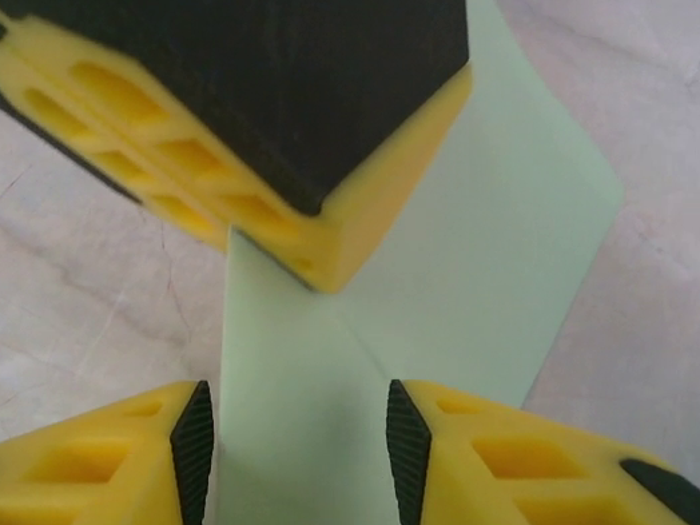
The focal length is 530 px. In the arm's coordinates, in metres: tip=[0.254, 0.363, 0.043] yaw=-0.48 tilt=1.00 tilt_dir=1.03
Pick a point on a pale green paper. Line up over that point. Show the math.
Pale green paper: at (460, 305)
Spot straight below the gripper: (294, 420)
Error right in the image ≈ 0.042 m
Error up in the image ≈ 0.029 m
Image right, in the arm's axes = (cos(yaw), sin(yaw)) = (cos(-0.48), sin(-0.48)) = (0.887, -0.462)
Image up, in the arm's axes = (-sin(yaw), cos(yaw)) = (0.462, 0.887)
Move = error right × image right + error up × image up = 0.042 × (0.887, -0.462) + 0.029 × (0.462, 0.887) = (0.051, 0.006) m
New position = tip + move = (0.254, 0.363) + (0.051, 0.006) = (0.305, 0.369) m
Distance to move = √(0.051² + 0.006²) = 0.051 m
Lined up before the move (within 0.02 m)? 0.051 ≥ 0.02, so no
